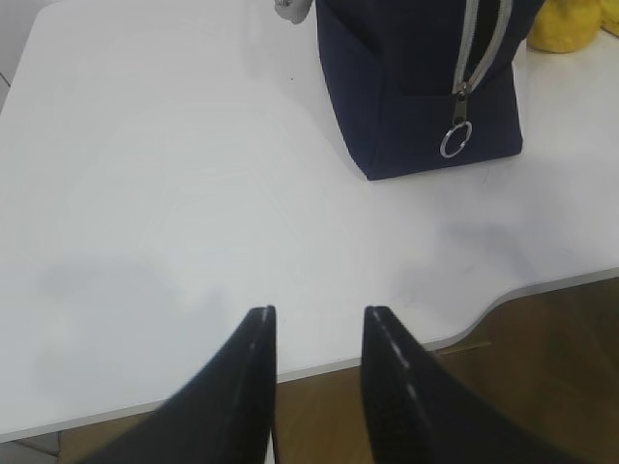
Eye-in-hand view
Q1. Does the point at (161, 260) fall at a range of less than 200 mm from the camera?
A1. no

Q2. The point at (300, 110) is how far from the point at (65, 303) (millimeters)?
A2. Estimated: 281 mm.

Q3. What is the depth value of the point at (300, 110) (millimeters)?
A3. It's 495 mm away.

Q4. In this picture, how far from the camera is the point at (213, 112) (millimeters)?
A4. Somewhere near 505 mm.

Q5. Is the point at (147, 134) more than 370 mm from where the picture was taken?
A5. yes

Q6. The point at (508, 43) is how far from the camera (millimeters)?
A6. Its depth is about 330 mm.

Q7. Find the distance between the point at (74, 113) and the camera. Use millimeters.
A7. Maybe 526 mm.

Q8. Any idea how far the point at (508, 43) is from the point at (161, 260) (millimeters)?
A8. It's about 309 mm.

